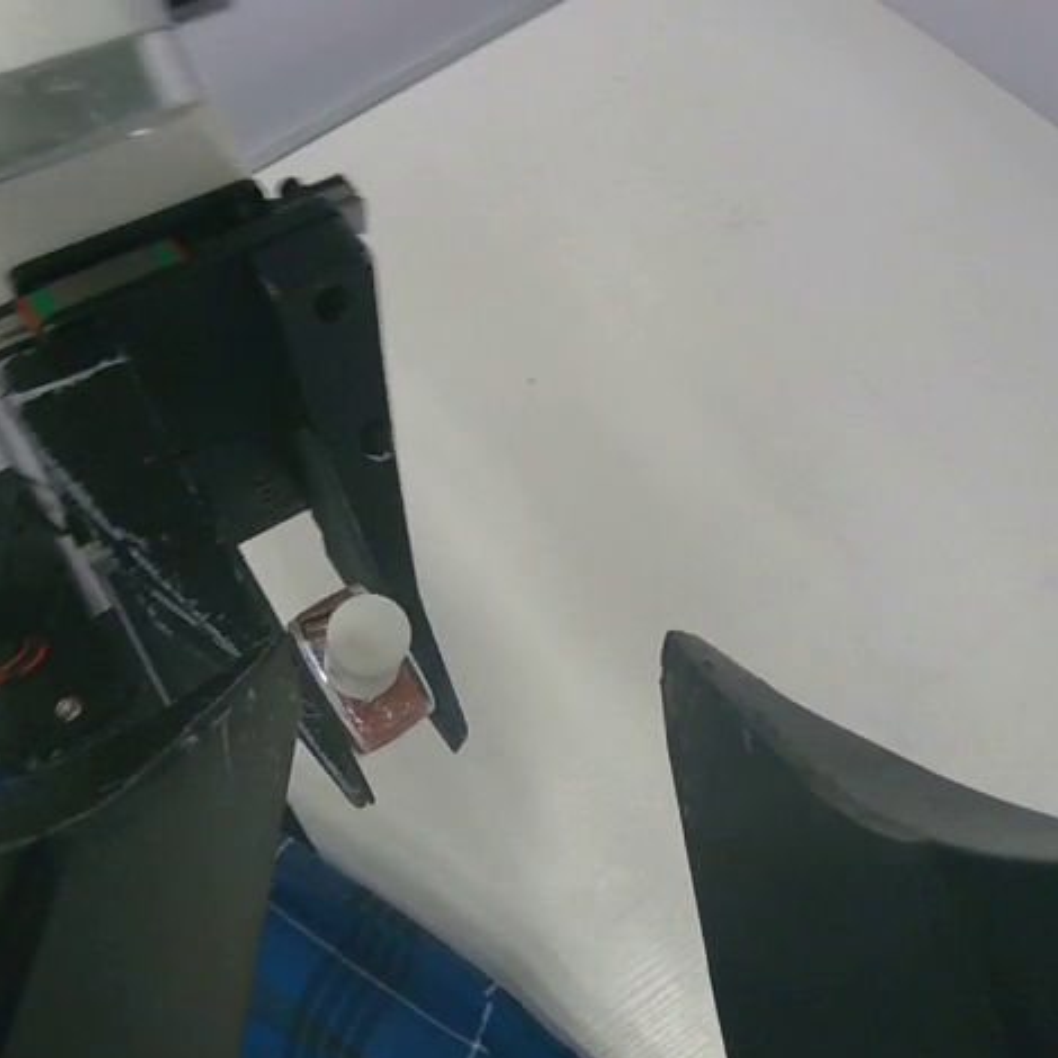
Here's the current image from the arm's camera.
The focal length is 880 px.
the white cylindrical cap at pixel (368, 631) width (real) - 1.6 centimetres.
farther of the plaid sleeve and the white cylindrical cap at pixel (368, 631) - The plaid sleeve.
